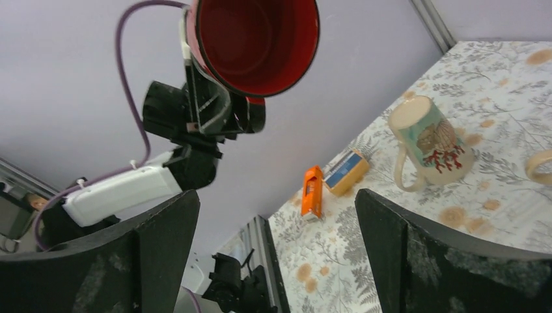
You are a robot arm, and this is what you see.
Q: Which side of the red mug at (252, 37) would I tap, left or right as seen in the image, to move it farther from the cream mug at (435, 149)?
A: right
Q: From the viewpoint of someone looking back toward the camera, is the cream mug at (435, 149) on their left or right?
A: left
